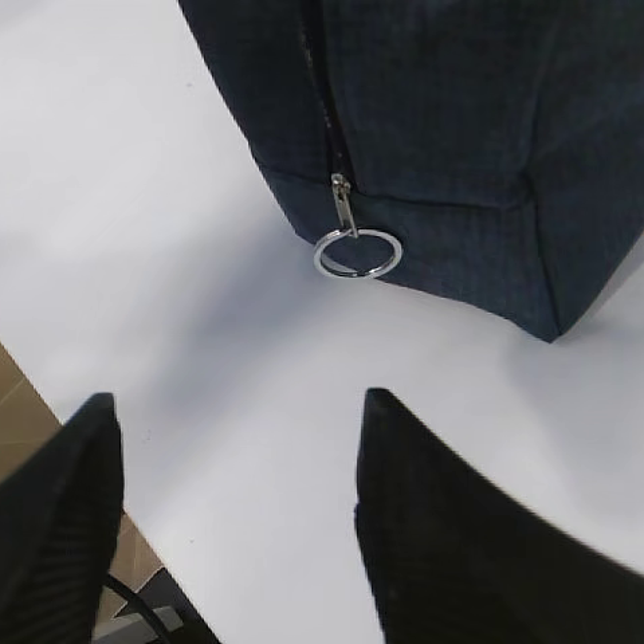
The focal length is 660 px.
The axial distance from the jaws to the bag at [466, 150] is 0.07 meters.
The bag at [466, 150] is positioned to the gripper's right.
